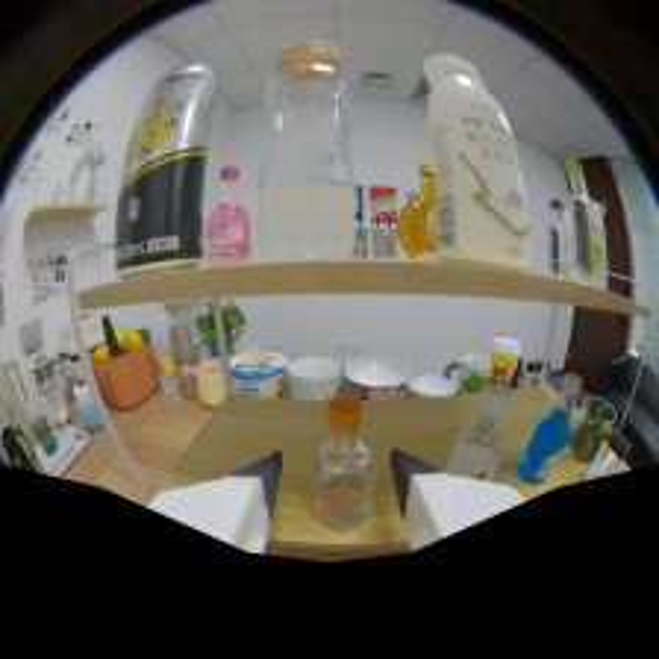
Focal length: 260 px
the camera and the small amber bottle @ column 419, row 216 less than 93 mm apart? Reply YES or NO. NO
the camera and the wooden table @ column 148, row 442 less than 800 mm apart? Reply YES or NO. YES
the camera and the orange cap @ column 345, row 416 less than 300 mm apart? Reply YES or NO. YES
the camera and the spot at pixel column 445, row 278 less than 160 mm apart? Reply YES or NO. YES
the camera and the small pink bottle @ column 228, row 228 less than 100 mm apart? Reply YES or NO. NO
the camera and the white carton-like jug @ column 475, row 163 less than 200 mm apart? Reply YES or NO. YES
